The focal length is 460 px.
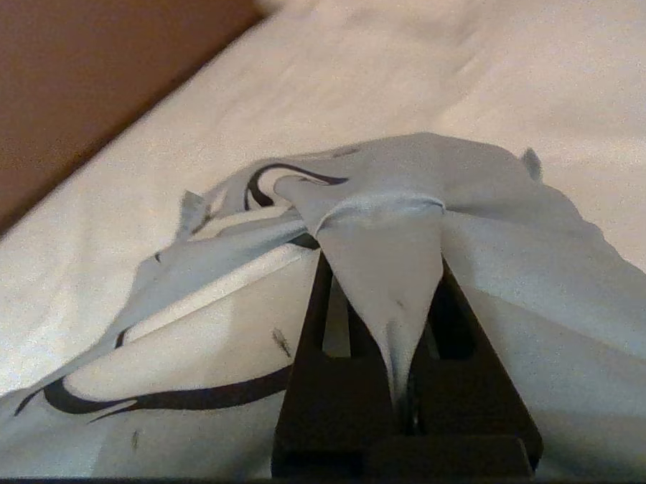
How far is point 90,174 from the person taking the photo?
659 mm

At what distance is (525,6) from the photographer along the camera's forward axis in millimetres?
646

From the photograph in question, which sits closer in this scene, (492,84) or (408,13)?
(492,84)

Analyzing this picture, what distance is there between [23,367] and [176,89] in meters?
0.541

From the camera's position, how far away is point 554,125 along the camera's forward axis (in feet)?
2.014

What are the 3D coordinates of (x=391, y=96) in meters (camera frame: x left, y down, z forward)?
(-0.112, -0.237, 0.745)

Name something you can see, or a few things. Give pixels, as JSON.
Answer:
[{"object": "penguin pillow", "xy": [385, 229]}]

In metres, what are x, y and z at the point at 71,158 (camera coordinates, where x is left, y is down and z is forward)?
(0.375, -0.126, 0.705)

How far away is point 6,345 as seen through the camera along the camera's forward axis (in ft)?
1.554

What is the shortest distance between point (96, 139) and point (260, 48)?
339 millimetres

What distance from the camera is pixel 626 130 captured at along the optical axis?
0.593 meters

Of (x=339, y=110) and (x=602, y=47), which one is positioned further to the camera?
(x=339, y=110)

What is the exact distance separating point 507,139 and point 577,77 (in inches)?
4.55

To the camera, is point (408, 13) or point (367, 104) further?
point (408, 13)

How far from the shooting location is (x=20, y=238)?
22.97 inches

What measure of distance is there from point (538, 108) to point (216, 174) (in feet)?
1.469

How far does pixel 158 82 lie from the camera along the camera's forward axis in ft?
2.633

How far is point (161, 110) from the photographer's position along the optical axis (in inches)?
29.57
